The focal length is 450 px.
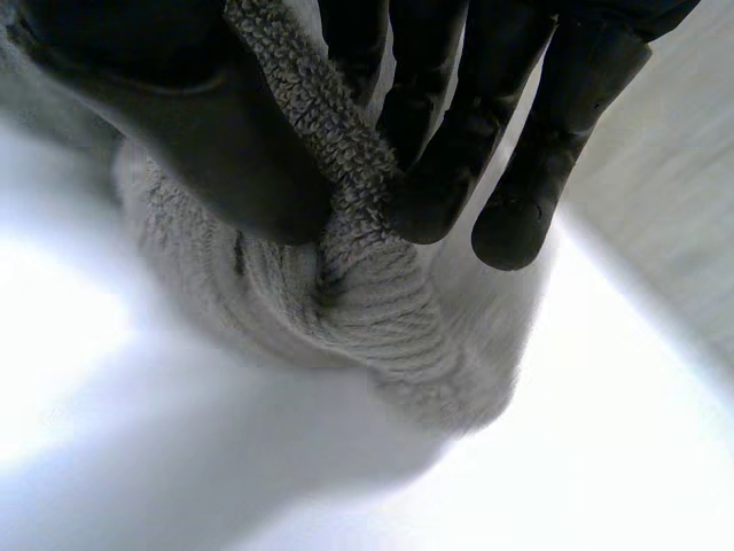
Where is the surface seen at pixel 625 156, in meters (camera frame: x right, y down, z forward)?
(0.338, -0.148, 0.577)

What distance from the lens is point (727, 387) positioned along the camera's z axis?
51.3 cm

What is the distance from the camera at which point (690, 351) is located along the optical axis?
0.530 metres

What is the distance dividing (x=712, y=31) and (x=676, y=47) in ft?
0.111

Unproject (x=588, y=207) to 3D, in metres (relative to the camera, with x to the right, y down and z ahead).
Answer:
(0.310, -0.088, 0.616)

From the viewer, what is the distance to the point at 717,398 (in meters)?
0.482

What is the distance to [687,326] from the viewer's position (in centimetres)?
55.6

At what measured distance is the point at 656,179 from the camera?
0.559 meters

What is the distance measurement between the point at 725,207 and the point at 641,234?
0.089 m

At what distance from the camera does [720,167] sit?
0.515 meters

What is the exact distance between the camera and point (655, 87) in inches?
21.44

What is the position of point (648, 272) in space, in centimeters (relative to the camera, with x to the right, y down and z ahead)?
(36.9, 0.1, 57.9)

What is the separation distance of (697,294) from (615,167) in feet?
0.614

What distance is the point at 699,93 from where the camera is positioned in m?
0.518

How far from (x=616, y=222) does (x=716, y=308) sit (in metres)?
0.152

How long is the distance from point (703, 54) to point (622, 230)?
8.43 inches

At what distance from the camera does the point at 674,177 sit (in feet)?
1.789

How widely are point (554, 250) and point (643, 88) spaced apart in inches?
9.51
